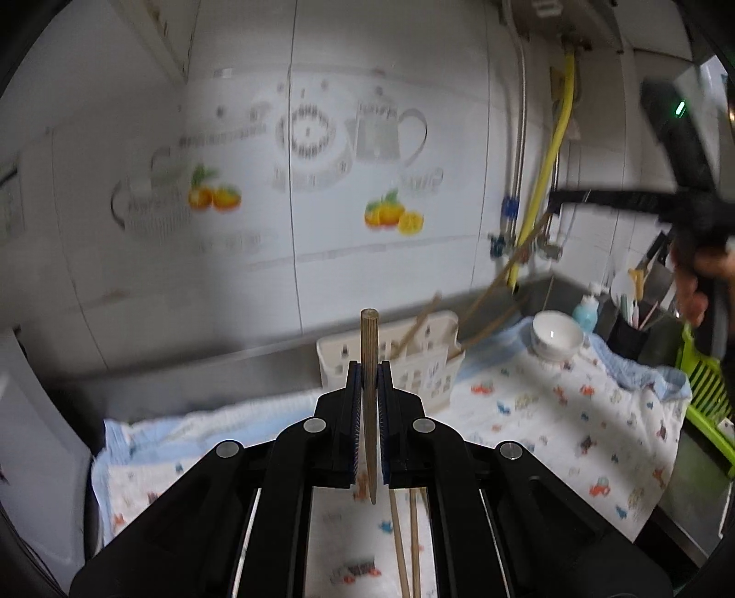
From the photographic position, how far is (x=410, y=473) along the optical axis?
0.219 feet

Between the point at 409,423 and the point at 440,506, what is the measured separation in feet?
0.106

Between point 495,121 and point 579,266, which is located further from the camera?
point 579,266

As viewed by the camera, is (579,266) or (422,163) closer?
(422,163)

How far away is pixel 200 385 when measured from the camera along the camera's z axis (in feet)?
1.090

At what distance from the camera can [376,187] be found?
1.185ft

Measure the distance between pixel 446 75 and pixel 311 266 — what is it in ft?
1.167

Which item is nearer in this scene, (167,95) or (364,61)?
(167,95)

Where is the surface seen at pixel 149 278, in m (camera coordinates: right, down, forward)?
(-0.275, -0.023, 0.274)

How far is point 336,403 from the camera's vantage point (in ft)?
0.311

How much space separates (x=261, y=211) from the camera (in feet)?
1.016

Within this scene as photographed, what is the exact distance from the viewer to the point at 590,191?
0.516 ft

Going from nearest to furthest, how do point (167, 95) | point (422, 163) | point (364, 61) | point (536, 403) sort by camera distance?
1. point (167, 95)
2. point (364, 61)
3. point (422, 163)
4. point (536, 403)

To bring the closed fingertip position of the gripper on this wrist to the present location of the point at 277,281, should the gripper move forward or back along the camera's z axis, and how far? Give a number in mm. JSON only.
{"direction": "forward", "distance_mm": 227}

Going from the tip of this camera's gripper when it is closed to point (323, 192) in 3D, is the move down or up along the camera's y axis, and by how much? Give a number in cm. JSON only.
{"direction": "up", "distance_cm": 16.5}

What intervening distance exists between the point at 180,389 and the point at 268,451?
354mm

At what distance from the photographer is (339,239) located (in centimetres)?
37.3

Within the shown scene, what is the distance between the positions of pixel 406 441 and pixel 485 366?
1.567ft

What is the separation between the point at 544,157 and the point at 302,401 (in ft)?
2.208

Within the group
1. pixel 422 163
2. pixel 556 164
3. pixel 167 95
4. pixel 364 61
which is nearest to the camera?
pixel 167 95

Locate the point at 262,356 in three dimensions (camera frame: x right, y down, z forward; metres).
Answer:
(-0.146, 0.079, 0.358)

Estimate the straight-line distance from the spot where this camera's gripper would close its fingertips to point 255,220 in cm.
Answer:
26.0

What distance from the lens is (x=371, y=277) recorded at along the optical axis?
1.384 feet

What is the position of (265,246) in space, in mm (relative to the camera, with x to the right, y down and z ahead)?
(-130, -64, 331)

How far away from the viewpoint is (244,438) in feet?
1.117

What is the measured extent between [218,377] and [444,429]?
0.360 metres

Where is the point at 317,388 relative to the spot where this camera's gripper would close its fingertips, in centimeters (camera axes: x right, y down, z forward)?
(-8.3, 10.8, 29.4)
